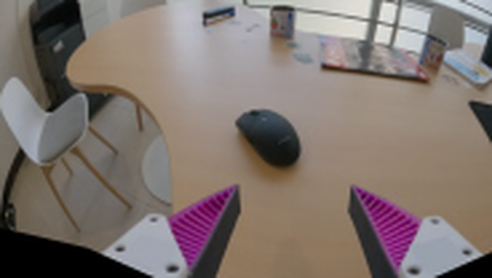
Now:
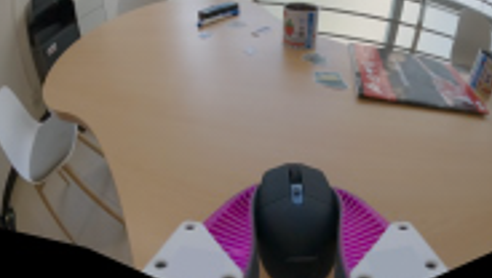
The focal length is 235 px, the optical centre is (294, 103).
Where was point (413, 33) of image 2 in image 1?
[390, 31]
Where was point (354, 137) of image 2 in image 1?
[316, 89]
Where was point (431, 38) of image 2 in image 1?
[407, 35]
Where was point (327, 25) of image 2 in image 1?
[313, 26]
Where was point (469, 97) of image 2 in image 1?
[414, 70]
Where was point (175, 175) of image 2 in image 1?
[199, 109]
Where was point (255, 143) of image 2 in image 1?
[251, 91]
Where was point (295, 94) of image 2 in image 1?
[277, 66]
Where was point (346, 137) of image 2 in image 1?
[310, 88]
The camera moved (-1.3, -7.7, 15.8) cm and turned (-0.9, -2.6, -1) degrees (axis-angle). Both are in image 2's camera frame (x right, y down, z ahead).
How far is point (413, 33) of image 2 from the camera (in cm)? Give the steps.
Same point in image 1: (390, 31)
Lens distortion: too large to triangulate
Depth by eye ≈ 161.0 cm
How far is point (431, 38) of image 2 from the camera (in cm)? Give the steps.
Same point in image 1: (407, 35)
Lens distortion: too large to triangulate
Depth by eye ≈ 159.1 cm
